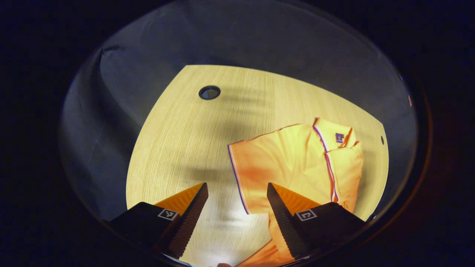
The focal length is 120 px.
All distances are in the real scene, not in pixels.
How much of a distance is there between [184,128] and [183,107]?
0.224ft

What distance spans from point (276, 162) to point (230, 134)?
0.113 m

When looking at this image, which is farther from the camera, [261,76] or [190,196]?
[261,76]

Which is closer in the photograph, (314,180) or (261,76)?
(314,180)

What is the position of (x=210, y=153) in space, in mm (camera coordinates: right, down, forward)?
(-53, 37, 225)

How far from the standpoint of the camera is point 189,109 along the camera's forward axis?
0.860 feet

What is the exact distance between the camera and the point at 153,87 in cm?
32.2

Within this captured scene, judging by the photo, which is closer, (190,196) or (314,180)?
(190,196)

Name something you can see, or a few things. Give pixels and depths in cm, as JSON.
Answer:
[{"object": "orange polo shirt", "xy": [293, 163], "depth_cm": 21.7}, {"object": "tabletop", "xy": [209, 92], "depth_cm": 28.7}, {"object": "wooden table", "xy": [185, 140], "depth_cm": 23.2}]

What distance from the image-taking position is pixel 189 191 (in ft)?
0.384

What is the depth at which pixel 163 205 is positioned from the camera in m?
0.076

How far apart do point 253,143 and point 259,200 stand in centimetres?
12.9

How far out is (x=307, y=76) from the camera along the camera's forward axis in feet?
0.902

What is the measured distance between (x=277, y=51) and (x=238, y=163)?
12.66 inches

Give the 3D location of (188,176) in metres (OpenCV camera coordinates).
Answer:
(-0.094, 0.086, 0.204)

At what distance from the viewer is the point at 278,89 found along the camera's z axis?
0.988 feet

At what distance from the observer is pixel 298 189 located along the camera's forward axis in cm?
19.1

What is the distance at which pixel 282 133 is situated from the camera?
24.5cm
